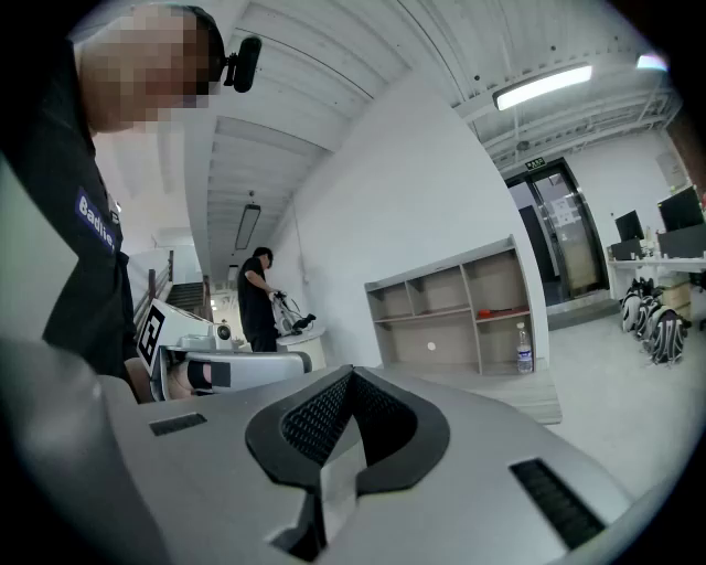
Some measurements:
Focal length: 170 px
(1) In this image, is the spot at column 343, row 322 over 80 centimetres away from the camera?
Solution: Yes
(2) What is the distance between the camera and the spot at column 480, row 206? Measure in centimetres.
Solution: The spot at column 480, row 206 appears at a camera distance of 69.0 centimetres.
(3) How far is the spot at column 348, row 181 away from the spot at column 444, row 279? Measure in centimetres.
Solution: The segment joining the spot at column 348, row 181 and the spot at column 444, row 279 has a length of 114.7 centimetres.
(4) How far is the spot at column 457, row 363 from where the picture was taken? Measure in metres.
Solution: From where the picture was taken, the spot at column 457, row 363 is about 0.829 metres away.
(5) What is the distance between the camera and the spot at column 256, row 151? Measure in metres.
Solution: Relative to the camera, the spot at column 256, row 151 sits at a depth of 1.320 metres.
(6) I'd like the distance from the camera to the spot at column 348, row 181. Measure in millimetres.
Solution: The spot at column 348, row 181 sits 1340 millimetres from the camera.
